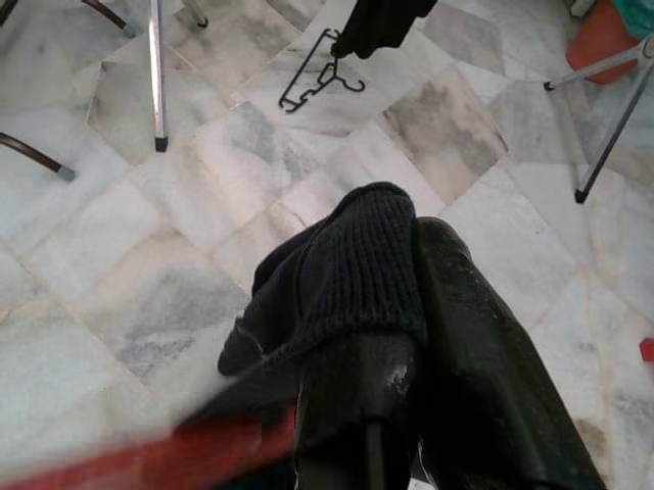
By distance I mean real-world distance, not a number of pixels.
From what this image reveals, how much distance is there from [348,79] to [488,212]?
52.0 cm

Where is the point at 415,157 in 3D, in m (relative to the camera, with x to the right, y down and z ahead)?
(0.222, -0.208, 1.041)

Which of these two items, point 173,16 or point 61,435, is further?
point 173,16

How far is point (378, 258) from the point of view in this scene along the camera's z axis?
6.5cm

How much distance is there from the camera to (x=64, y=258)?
2.618 ft

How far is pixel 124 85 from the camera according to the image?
39.13 inches

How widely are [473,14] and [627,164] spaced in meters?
0.676

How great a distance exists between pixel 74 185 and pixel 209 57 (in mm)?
481

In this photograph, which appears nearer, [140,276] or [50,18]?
[140,276]

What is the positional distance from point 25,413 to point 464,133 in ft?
3.720

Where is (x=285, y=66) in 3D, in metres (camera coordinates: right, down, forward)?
(-0.114, -0.469, 1.111)

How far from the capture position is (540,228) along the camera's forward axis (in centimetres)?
101.2

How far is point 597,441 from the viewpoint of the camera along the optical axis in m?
0.824

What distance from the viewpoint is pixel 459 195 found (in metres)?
1.013

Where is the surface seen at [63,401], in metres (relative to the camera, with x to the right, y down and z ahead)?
(-0.454, 0.279, 0.701)

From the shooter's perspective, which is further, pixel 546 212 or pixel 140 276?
pixel 546 212

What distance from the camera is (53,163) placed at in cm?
82.8

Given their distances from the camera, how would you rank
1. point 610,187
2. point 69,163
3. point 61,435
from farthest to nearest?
point 610,187, point 69,163, point 61,435

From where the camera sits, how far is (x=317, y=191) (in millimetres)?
952

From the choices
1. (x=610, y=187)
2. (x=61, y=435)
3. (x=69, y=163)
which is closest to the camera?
(x=61, y=435)

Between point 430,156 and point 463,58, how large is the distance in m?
0.419

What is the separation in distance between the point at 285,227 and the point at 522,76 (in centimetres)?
91.2

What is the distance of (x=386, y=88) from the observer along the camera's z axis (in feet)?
3.723
